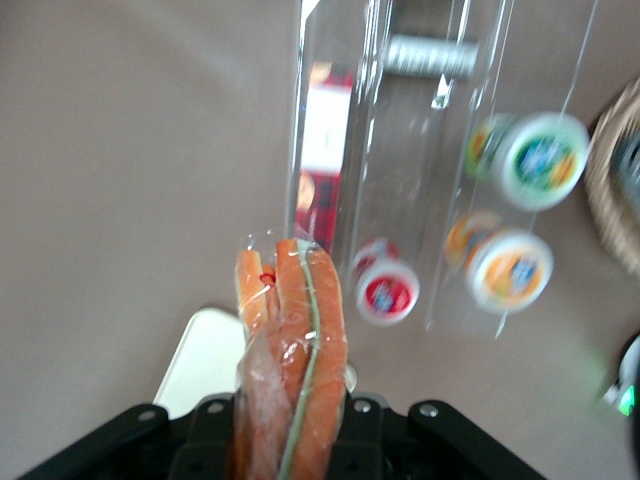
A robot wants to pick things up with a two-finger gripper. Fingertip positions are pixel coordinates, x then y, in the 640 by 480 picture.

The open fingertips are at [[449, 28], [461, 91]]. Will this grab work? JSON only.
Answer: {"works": true}

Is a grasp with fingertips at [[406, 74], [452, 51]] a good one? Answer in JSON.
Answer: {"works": false, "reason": "too_narrow"}

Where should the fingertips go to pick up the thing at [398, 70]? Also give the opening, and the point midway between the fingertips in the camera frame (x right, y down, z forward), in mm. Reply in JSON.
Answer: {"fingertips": [[414, 91], [424, 28]], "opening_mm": 52, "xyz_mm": [85, -160, 341]}

